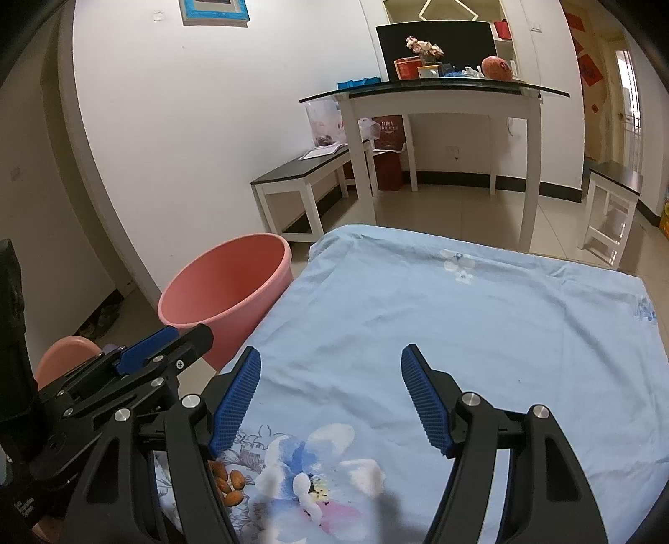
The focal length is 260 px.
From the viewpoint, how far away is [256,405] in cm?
21.6

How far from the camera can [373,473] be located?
150mm

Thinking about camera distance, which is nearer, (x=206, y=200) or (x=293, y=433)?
(x=293, y=433)

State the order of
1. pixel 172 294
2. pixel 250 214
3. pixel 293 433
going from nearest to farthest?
1. pixel 293 433
2. pixel 172 294
3. pixel 250 214

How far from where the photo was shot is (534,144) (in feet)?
1.65

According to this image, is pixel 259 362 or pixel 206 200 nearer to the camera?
pixel 259 362

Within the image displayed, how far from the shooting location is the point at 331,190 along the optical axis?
1823 millimetres

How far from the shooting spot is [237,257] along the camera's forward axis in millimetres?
445

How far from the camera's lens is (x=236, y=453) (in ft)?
0.58

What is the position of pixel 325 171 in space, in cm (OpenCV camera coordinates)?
(-3.7, -52.9, 114.3)

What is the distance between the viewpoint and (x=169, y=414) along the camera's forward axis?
0.06 meters

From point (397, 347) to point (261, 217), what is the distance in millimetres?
1151

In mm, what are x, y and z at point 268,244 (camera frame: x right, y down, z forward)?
(-107, -65, 412)

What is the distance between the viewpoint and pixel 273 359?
252 millimetres

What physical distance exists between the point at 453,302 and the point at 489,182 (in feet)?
6.00

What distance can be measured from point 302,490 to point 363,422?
2.97 inches

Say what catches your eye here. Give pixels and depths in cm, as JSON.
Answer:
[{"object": "blue floral cloth", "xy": [460, 318], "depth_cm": 24.4}]

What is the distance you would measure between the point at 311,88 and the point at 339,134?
1.317 ft
